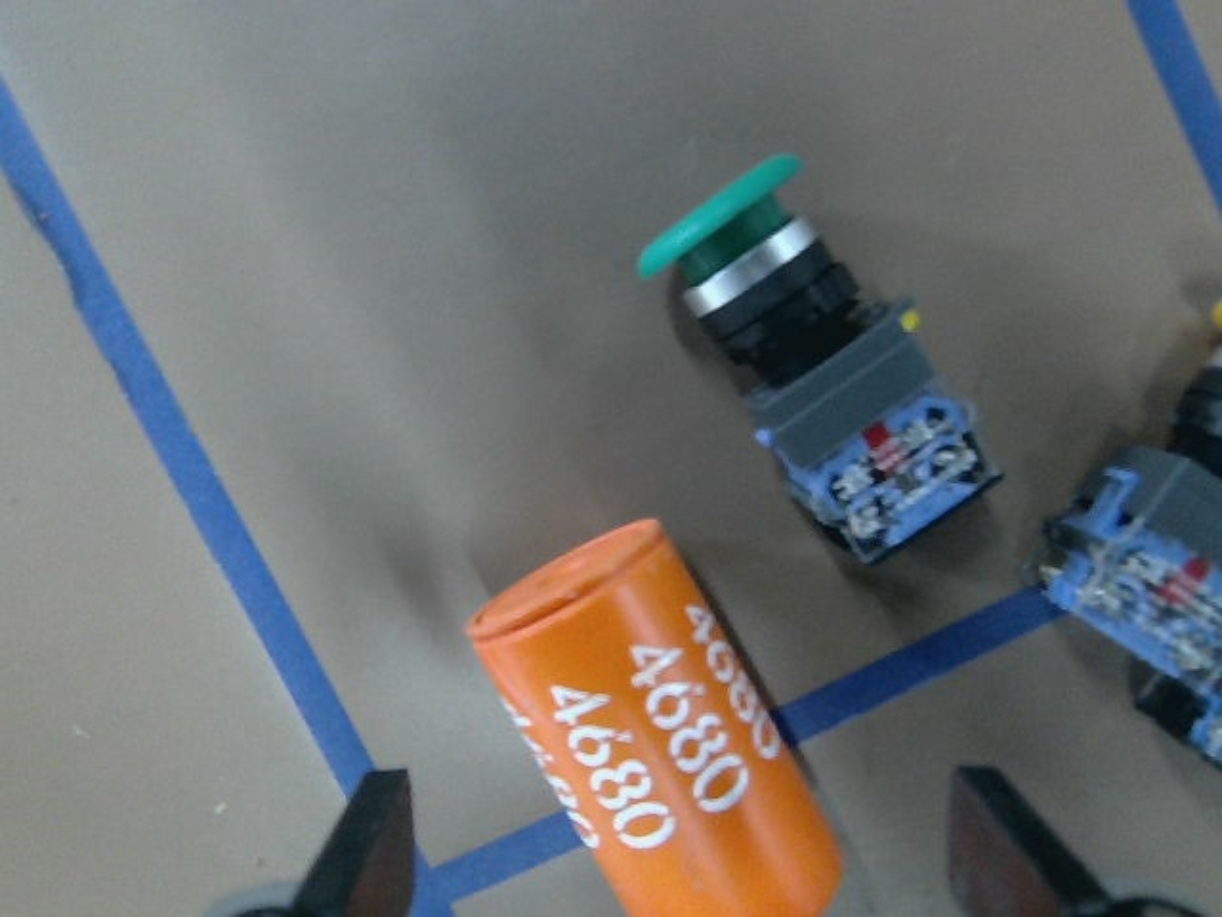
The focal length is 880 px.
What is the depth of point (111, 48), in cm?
19.4
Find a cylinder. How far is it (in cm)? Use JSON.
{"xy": [638, 711], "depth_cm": 16.3}
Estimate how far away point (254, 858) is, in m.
0.211
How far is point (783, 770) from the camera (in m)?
0.174
